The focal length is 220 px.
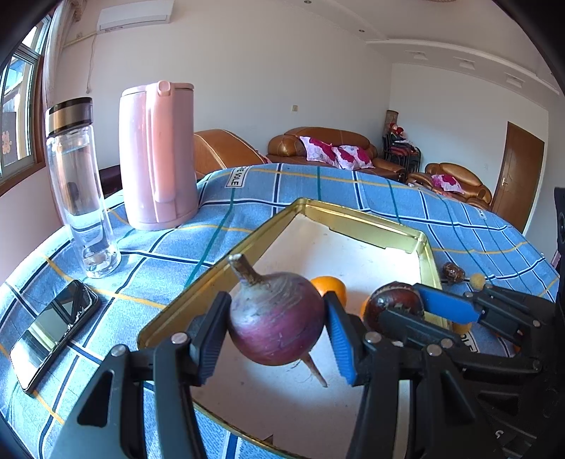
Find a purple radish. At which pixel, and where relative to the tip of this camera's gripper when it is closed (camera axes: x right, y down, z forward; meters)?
[277, 317], offset (0.001, -0.003, -0.044)

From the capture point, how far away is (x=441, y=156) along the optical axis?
113.88 inches

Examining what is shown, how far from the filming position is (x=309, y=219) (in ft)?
1.05

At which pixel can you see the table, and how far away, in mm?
(353, 187), 393 mm

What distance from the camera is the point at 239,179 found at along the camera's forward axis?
1.268 feet

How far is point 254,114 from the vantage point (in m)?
2.26

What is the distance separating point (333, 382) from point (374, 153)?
3.81m

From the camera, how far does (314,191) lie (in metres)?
0.38

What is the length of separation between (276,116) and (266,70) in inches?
25.53

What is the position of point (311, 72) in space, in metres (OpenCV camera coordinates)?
(0.486, -2.352, 2.301)

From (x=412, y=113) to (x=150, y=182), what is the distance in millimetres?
4696

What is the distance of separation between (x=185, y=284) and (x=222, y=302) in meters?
0.13

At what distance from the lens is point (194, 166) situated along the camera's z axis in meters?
0.34

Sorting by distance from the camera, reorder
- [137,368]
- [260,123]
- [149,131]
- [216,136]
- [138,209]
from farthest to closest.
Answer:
[260,123] > [216,136] > [138,209] > [149,131] > [137,368]

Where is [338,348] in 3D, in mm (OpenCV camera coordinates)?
(27, 46, 82)

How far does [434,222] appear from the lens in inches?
13.91

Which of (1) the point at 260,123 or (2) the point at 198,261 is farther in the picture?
(1) the point at 260,123

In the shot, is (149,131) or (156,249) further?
(156,249)

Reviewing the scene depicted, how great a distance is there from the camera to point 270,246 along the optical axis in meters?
0.26
